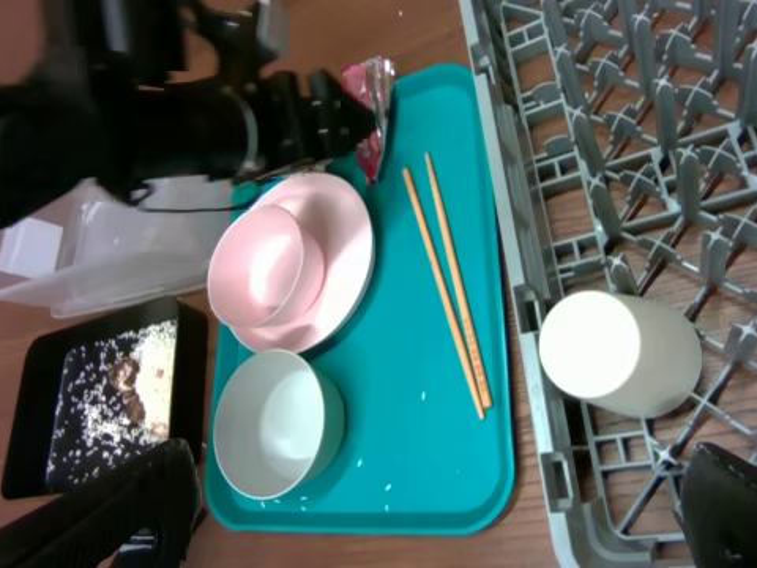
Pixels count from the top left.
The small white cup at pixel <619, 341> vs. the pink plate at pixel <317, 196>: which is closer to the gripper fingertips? the small white cup
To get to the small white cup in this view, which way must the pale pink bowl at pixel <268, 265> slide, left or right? right
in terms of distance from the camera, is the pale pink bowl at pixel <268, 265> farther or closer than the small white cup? farther
